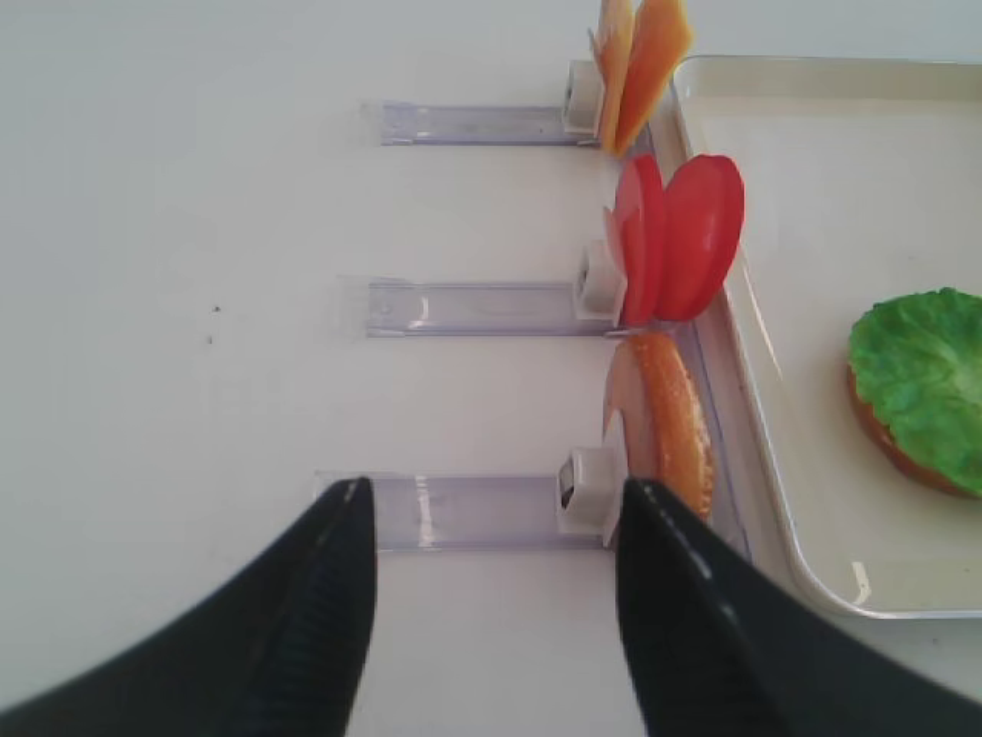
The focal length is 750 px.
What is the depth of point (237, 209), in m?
0.43
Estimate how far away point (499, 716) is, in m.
0.28
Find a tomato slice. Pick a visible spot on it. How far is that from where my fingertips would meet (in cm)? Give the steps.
Where the fingertips would meet: pixel (499, 508), depth ≈ 12.1 cm
Tomato slice: pixel (703, 195), depth ≈ 34.6 cm
Ahead = object depth − fingertip depth = 34.6 − 12.1 = 22.5 cm
Right of the fingertips ≈ 9.5 cm
Down from the fingertips ≈ -9.2 cm
Total distance = √(ahead² + right² + down²) = √(22.5² + 9.5² + (-9.2)²) = 26.1 cm
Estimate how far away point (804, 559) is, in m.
0.32
